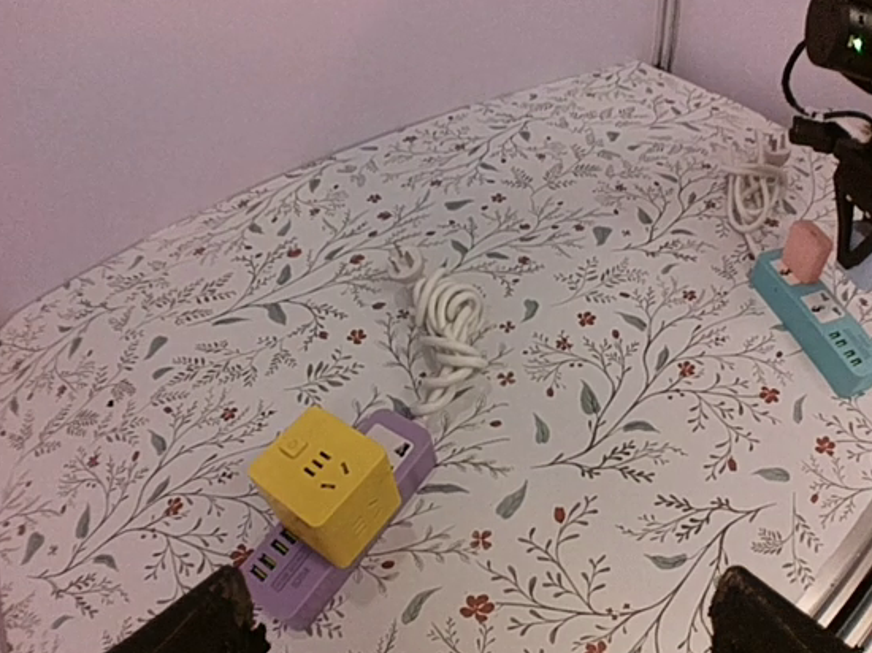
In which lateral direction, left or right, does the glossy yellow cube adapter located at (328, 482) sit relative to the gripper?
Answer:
Should be left.
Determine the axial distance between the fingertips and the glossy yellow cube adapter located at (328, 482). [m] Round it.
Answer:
Something like 0.15 m.
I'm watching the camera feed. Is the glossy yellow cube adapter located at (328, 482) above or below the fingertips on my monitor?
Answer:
In the image, the glossy yellow cube adapter located at (328, 482) is above the fingertips.
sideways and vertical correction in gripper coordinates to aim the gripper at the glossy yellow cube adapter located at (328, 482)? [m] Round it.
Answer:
You'd move 0.08 m to the left and 0.10 m down.
